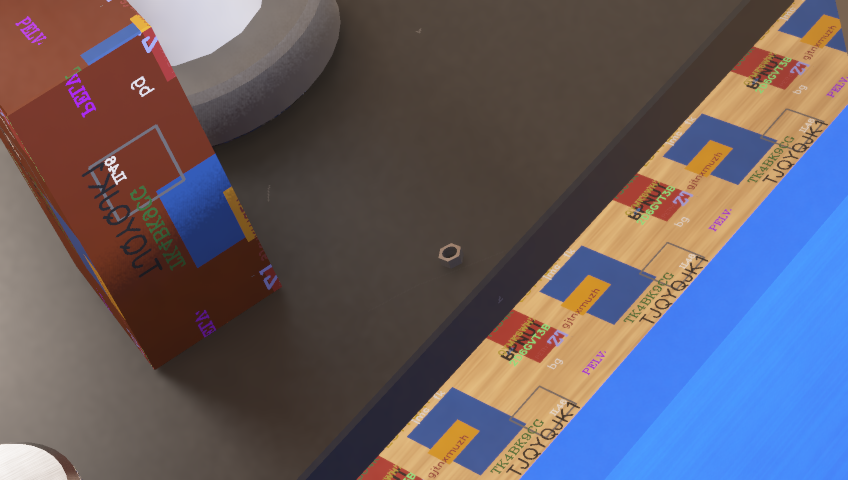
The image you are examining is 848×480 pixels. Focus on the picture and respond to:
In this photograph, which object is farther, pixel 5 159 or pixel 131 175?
pixel 5 159

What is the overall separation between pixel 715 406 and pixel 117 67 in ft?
1.30

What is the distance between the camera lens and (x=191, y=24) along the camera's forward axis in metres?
1.09

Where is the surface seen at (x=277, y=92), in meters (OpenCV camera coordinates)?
(-0.071, -0.072, 1.095)

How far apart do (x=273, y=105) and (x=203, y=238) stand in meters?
0.13

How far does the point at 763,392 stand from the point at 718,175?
1419 mm

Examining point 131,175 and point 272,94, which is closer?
point 131,175

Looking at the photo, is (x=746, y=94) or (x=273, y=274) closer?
(x=273, y=274)

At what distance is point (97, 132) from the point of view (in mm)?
926

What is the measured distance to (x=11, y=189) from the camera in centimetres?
113.0

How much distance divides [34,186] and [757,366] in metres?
0.48

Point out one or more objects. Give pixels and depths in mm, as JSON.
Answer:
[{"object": "box", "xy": [126, 171], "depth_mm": 944}]

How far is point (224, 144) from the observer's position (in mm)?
1105

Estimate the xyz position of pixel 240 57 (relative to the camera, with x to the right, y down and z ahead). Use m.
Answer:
(-0.089, -0.089, 1.090)

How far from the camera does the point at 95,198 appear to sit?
94.3cm

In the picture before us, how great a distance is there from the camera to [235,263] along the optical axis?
1000 mm

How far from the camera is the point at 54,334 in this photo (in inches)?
41.16

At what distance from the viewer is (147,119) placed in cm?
93.6
